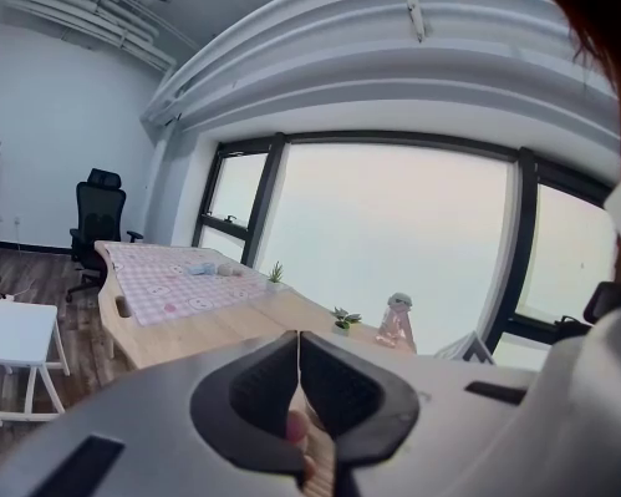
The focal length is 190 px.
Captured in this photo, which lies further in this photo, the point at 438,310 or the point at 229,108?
the point at 229,108

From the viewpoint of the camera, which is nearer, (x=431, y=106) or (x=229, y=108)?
(x=431, y=106)

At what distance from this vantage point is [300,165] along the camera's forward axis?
4.640ft

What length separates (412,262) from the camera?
1025 mm

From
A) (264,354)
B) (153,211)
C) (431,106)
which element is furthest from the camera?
(153,211)

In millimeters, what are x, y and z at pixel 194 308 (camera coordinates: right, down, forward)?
(-354, 189, 509)

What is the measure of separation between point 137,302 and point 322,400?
23.73 inches

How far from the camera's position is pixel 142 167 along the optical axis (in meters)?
1.882

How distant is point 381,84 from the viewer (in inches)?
30.49

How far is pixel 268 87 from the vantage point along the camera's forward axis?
3.731 feet

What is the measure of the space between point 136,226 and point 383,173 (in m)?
2.928

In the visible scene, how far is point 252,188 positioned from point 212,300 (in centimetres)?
129.0

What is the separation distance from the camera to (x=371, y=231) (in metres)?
1.143

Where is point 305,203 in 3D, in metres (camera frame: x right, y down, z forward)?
(-0.036, -0.335, 1.375)

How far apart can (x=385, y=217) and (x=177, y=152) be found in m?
2.505

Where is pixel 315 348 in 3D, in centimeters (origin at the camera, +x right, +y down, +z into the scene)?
(0.3, 5.3, 9.4)

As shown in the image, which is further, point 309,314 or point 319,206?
point 319,206

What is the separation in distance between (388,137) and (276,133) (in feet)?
2.975

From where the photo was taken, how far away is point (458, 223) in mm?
904

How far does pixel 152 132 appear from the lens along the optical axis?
72.17 inches

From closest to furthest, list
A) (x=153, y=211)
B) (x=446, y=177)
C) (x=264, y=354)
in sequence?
(x=264, y=354), (x=446, y=177), (x=153, y=211)

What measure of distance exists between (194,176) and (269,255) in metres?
1.264

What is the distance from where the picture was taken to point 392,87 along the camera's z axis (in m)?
0.745
